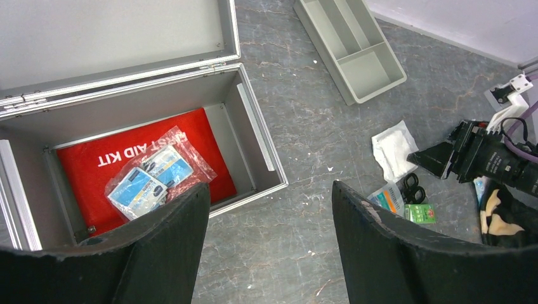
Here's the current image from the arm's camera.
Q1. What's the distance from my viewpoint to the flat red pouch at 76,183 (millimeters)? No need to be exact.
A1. 331

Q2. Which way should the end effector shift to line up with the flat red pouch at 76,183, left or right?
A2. left

